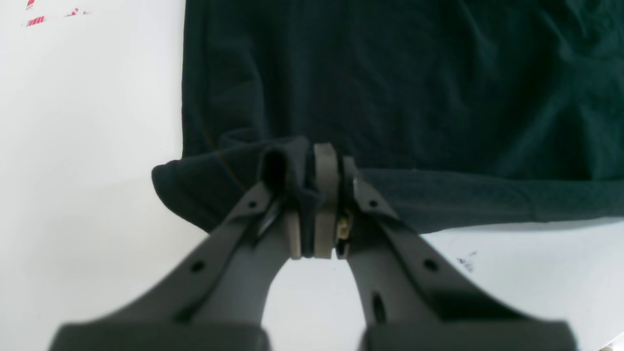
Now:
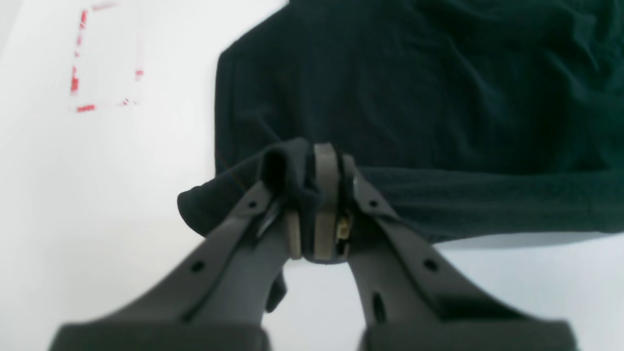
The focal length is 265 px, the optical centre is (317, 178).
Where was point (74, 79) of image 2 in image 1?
out of view
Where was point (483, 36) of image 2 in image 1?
out of view
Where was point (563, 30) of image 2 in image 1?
out of view
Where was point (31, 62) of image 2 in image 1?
out of view
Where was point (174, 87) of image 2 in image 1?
out of view
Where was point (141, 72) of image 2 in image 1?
out of view
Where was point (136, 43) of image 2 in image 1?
out of view
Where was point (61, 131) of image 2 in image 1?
out of view
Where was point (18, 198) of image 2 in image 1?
out of view
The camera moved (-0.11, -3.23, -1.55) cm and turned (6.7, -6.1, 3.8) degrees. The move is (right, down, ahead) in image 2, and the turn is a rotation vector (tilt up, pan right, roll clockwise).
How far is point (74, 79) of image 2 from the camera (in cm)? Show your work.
In image 1: out of view, so can't triangulate
Estimated depth ≈ 32.8 cm
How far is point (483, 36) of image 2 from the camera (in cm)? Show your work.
In image 1: out of view, so can't triangulate
Estimated depth ≈ 23.4 cm
